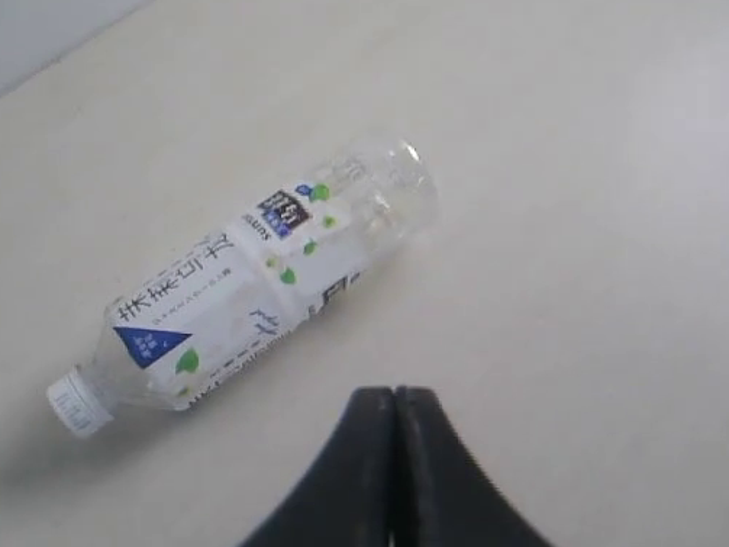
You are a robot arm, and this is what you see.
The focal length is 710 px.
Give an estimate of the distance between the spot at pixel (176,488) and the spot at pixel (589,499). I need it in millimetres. about 203 mm
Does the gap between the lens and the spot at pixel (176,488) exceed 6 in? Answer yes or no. yes
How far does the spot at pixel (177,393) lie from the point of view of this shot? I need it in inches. about 13.2 in
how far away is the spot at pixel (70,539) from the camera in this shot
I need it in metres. about 0.351 m
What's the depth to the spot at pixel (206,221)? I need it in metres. about 0.426 m
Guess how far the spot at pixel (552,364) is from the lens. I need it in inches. about 15.1 in
